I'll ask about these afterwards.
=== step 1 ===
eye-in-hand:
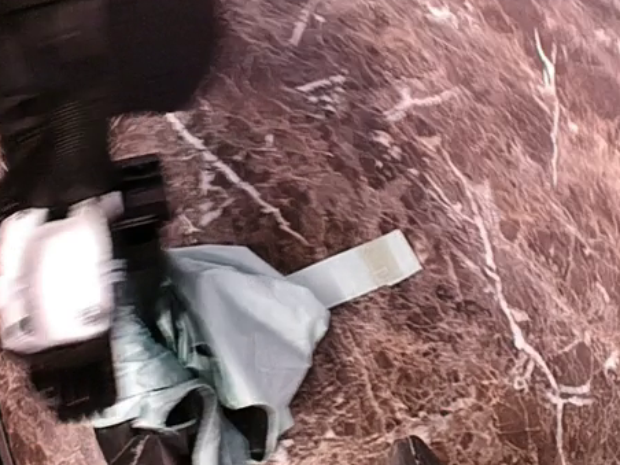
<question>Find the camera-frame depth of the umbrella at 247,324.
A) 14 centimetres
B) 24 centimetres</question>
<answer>B</answer>
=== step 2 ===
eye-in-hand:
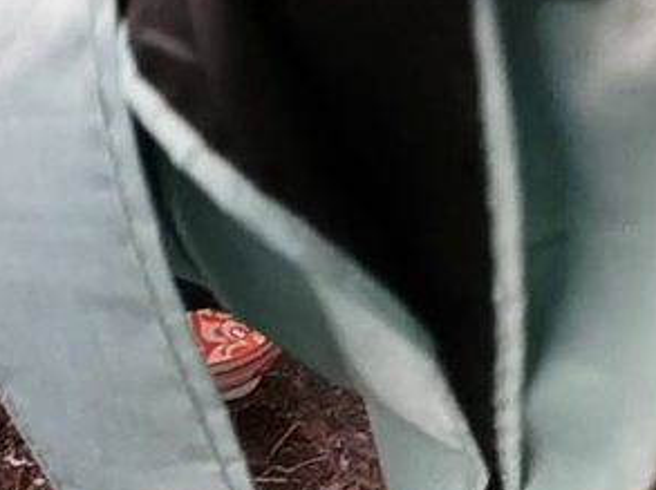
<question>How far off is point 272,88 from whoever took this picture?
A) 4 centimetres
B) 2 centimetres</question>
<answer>A</answer>
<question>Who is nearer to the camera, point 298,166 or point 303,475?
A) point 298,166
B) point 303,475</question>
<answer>A</answer>
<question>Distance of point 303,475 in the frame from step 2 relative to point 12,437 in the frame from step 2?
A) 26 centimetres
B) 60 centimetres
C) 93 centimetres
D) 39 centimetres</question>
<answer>A</answer>
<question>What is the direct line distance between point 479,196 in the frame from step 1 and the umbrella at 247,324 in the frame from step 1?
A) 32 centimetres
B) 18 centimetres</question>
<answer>B</answer>
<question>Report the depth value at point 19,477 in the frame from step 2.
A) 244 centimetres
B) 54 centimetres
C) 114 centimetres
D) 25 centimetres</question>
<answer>B</answer>
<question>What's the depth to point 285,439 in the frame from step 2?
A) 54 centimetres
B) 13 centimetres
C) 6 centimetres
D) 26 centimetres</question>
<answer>A</answer>
